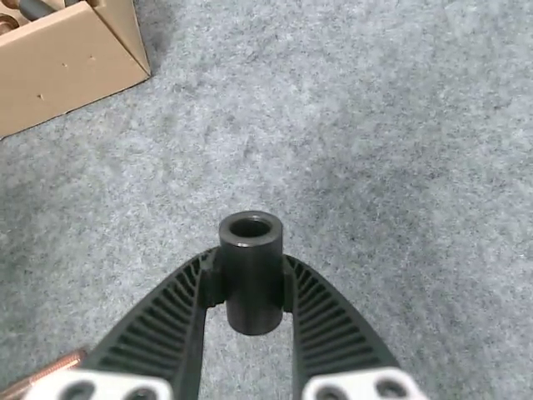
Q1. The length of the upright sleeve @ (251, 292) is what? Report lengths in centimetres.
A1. roughly 4.2 cm

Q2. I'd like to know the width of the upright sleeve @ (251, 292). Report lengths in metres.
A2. roughly 0.020 m

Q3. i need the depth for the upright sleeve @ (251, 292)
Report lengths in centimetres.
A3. roughly 12.0 cm

